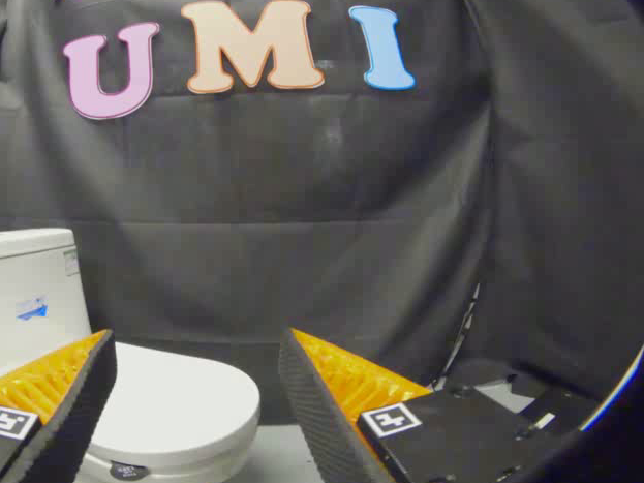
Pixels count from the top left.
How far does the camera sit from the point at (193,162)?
770 mm

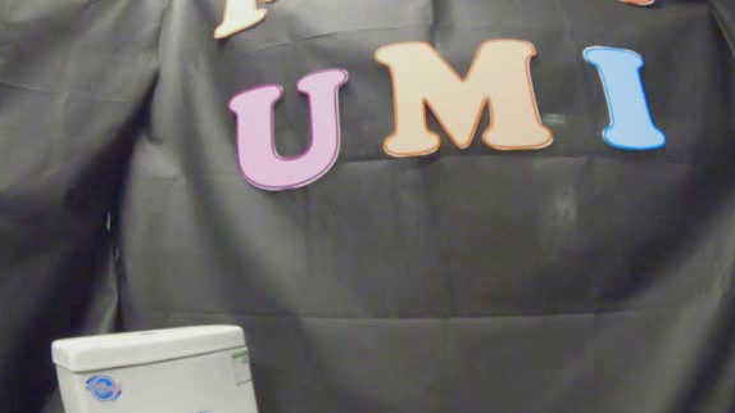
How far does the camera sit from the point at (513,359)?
747 mm

